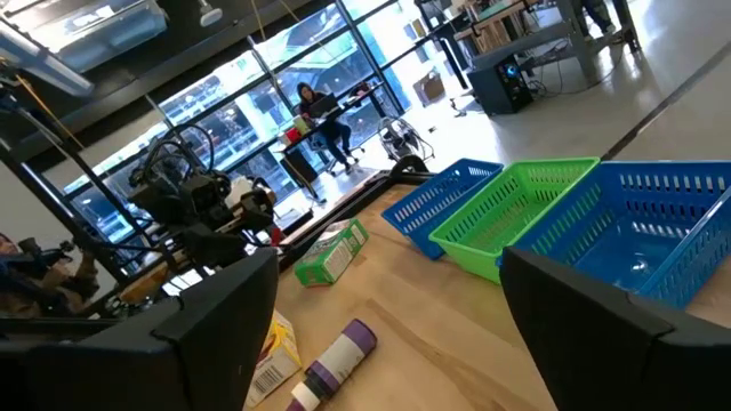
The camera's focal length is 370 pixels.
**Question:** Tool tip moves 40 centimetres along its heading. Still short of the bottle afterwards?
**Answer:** nope

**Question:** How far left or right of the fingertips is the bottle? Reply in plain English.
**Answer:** 4.2 centimetres to the left to line up with the bottle.

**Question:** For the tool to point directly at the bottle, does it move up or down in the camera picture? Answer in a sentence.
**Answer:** Nudge it down.

